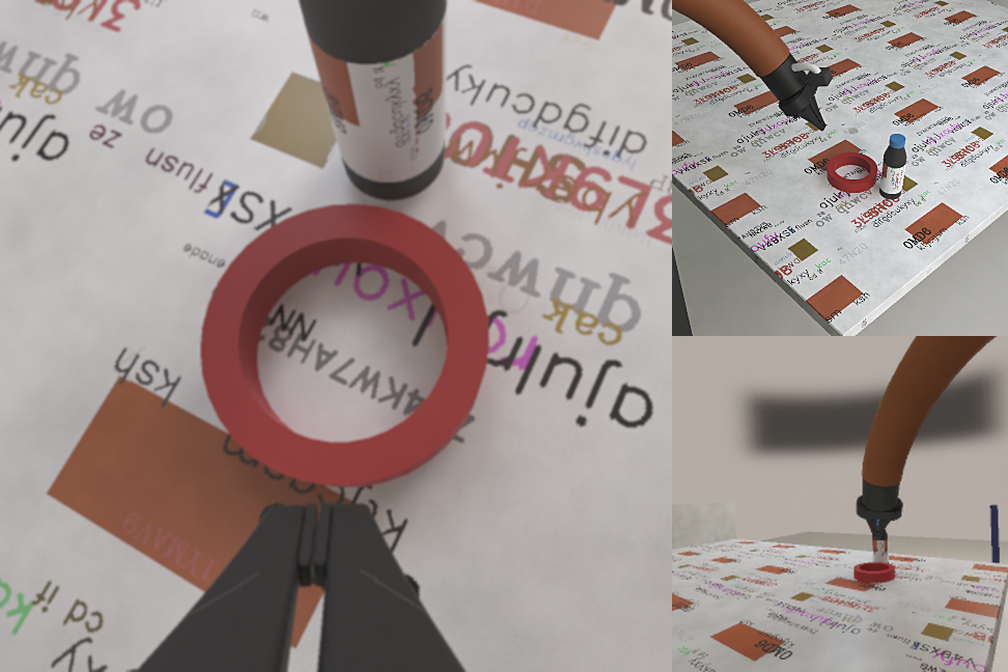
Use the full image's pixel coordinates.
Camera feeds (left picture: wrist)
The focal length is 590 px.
Query: How much is the distance from pixel 317,289 to the bottle at 384,89?
[A] 0.13 m [B] 0.09 m [C] 0.19 m [D] 0.27 m
Result: B
Query: Is the separation between pixel 299,116 and the camera under 0.1 m?
[A] No [B] Yes
Result: A
Query: How far away does the bottle at 384,89 sit from the point where this was shot?
[A] 0.18 m [B] 0.32 m [C] 0.56 m
Result: A
Query: Based on this photo, what's the distance between pixel 235,373 and pixel 299,116?
[A] 0.13 m [B] 0.29 m [C] 0.19 m [D] 0.43 m
Result: A
